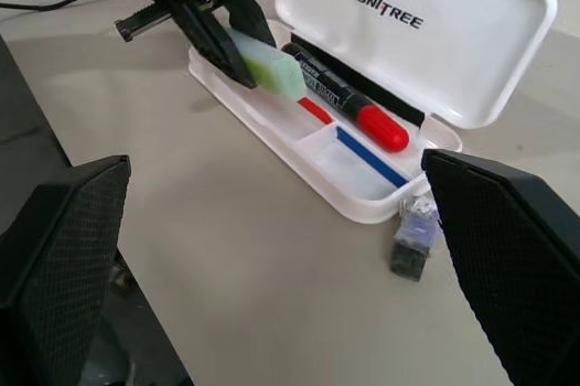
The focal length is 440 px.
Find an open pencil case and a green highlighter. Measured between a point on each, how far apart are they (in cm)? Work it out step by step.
Open pencil case: at (416, 20), depth ≈ 26.2 cm
Green highlighter: at (267, 66), depth ≈ 24.3 cm
Difference across the image ≈ 9.7 cm
Depth difference = 26.2 - 24.3 = 1.9 cm
Distance = √(difference across the image² + depth difference²) = √(9.7² + 1.9²) = 9.9 cm
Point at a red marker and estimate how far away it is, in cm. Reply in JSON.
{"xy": [344, 102], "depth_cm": 27.6}
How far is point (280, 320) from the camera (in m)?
0.190
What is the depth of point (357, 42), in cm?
30.1
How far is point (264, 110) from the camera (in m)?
0.293
